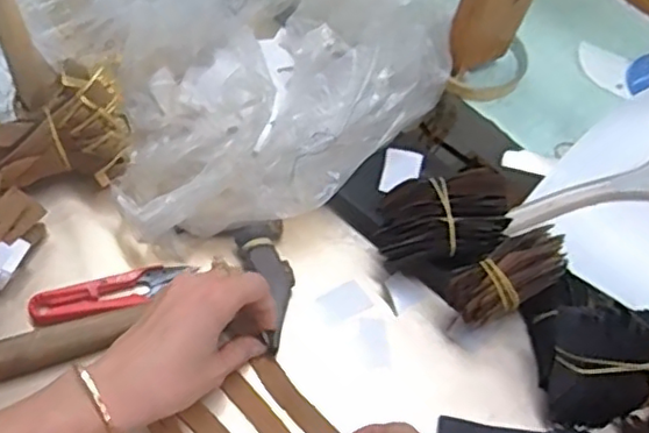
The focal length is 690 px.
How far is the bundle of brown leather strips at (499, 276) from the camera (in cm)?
45.4
